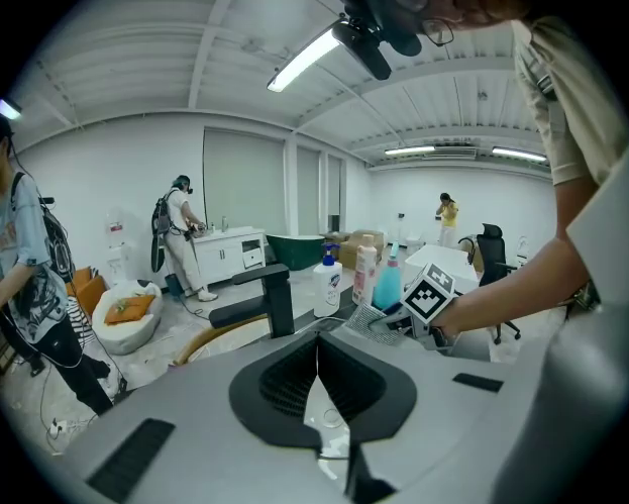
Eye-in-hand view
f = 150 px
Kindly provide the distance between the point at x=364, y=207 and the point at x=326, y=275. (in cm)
490.2 cm

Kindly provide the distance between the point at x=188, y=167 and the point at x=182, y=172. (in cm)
11.7 cm

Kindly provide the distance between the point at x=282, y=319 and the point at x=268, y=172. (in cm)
296.8 cm

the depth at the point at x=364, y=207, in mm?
4733 mm

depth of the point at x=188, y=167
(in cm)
168.3 cm

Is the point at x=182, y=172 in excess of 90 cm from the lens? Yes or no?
Yes

